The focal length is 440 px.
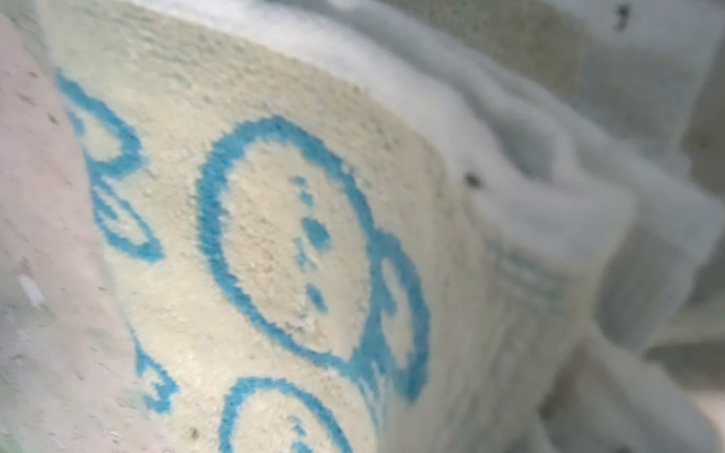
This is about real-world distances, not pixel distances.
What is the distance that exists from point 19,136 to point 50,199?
0.020 m

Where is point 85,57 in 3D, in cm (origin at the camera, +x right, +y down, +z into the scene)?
(-6.8, -3.9, 12.9)

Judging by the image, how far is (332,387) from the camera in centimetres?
13.4

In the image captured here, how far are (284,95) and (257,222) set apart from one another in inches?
1.35

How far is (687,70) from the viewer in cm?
6.4

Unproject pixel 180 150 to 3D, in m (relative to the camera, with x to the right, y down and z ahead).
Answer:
(-0.043, -0.017, 0.121)

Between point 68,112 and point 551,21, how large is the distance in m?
0.137

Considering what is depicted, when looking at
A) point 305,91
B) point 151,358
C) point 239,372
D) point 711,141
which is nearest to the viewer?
point 711,141

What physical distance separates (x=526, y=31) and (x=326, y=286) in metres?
0.072

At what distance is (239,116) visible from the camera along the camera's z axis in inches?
4.12

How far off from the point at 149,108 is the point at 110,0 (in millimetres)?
22

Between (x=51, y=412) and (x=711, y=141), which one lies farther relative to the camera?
(x=51, y=412)

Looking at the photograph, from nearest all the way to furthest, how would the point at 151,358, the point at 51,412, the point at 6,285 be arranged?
the point at 151,358 → the point at 6,285 → the point at 51,412

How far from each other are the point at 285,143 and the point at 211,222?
0.038 meters

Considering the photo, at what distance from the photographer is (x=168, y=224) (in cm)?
13.9

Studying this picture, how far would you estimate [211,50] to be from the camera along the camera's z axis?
3.93 inches

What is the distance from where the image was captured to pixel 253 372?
0.152m

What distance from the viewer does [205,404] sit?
0.585 feet

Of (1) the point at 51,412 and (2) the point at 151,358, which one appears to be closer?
(2) the point at 151,358

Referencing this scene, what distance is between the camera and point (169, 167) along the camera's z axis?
0.416 ft

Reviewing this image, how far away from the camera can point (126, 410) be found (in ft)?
0.752

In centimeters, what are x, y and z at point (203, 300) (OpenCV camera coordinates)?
(-4.7, 2.2, 14.7)

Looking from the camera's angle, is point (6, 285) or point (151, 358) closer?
point (151, 358)
